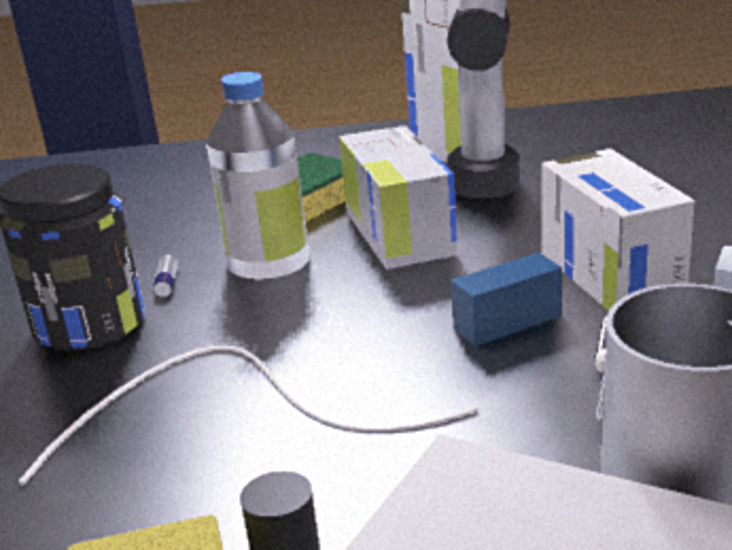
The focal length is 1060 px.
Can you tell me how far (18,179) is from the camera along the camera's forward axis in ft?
2.591

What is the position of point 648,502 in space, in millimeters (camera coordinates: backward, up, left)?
(-513, -114, -142)

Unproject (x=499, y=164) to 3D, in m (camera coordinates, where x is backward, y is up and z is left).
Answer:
(-0.975, 0.101, -0.125)

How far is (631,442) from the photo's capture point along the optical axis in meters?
0.538

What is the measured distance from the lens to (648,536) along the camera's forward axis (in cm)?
49.1

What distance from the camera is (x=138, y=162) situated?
45.03 inches

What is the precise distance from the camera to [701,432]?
51.3cm

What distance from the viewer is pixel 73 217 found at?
75.5 centimetres

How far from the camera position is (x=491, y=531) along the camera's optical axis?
0.506 m

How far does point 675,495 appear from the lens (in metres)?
0.515

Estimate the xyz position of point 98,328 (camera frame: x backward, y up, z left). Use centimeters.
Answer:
(-79.0, -3.9, 19.1)

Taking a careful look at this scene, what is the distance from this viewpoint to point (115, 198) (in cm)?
79.1
